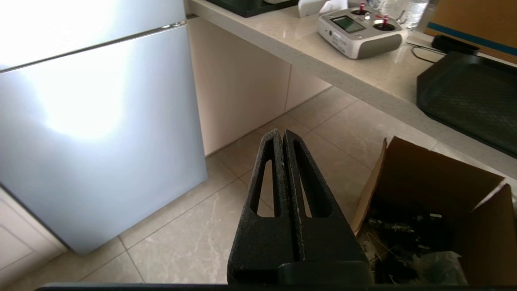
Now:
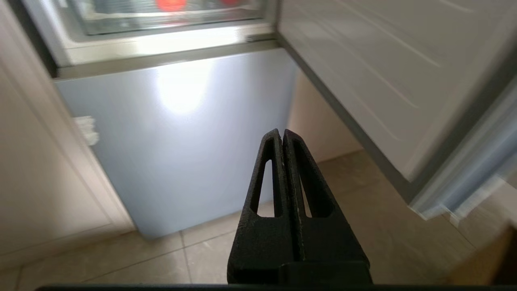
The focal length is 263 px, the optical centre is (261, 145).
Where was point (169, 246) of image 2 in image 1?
[110, 253]
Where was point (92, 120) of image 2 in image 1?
out of view
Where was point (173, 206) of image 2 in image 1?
[102, 210]
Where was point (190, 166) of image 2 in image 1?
[109, 163]
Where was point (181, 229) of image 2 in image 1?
[118, 234]
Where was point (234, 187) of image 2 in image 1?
[161, 175]
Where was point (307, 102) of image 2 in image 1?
[210, 80]
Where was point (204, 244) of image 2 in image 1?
[147, 240]
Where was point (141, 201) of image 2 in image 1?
[64, 213]
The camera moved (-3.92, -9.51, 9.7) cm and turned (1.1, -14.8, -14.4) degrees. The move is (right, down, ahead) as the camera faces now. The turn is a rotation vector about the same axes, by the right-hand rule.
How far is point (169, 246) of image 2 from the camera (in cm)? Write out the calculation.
In image 1: (110, 253)
Lens distortion: small
Corrected for the turn = (110, 253) rotated by (-1.1, 14.8, 14.4) degrees = (170, 218)
Parallax in y = 218 - 246 = -28 px
Pixels from centre = 218 - 145 = 73 px
Depth = (focal length * move down - pixels from centre * move ahead) / parallax = (263 * (-9.51) - 73 * 9.7) / (-28) = (-2501.13 - 708.1) / (-28) = -3209.23 / (-28) = 114.6 cm
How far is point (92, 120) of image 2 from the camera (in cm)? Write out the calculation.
In image 1: out of view, so can't triangulate
Estimated depth ~ 67.1 cm
